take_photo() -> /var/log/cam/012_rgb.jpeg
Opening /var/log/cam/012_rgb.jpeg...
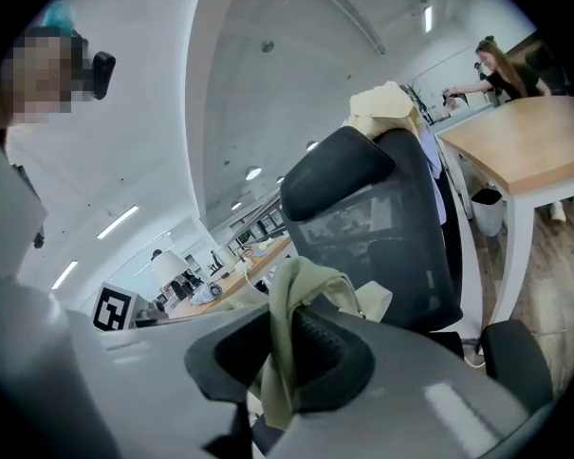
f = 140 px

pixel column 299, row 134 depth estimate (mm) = 5080
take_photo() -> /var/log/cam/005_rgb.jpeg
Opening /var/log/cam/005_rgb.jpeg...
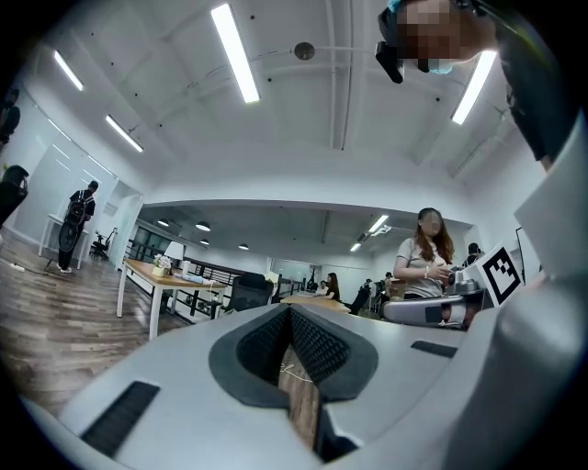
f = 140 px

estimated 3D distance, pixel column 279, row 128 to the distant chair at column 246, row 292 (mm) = 2940
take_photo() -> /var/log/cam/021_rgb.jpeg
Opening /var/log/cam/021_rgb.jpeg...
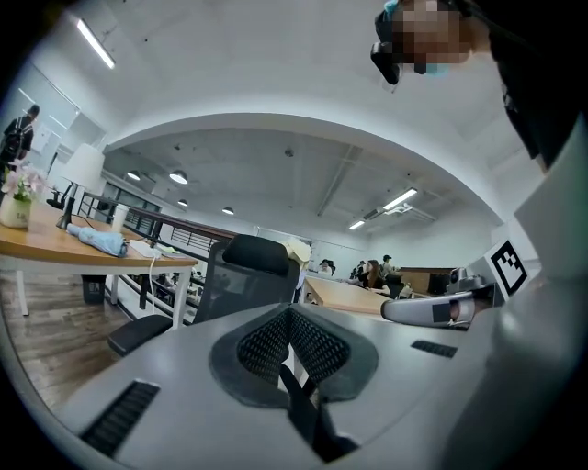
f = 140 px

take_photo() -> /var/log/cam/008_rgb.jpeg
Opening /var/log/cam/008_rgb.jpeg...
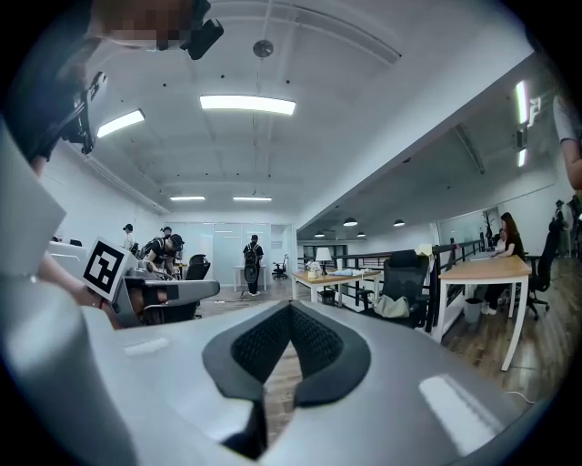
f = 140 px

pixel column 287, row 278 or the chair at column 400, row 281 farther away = pixel column 287, row 278
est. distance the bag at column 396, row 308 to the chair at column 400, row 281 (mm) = 401
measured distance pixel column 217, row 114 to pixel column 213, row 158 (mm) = 1507
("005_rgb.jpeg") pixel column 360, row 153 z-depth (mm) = 2197
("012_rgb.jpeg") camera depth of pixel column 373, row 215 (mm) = 355
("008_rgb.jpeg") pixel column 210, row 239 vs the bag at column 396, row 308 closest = bag at column 396, row 308
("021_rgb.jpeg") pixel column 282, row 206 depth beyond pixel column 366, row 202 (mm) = 1285
